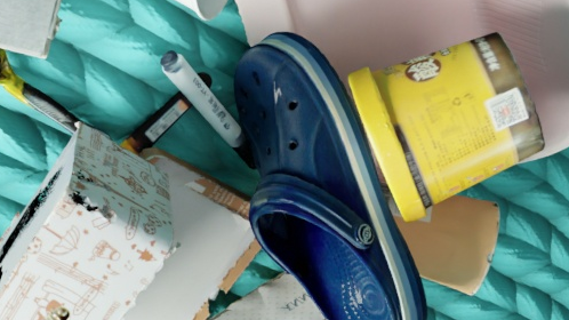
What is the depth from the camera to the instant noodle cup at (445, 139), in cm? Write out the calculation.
Edge pixels: (371, 151), (527, 93)
Real span across the line of sight ≈ 12.1 cm
Span in the image = √((527 − 371)² + (151 − 93)²) = 166 px
Focal length ≈ 1050 px
Distance = focal length × real span ÷ span in the image = 1050 × 12.1 ÷ 166 = 76.5 cm
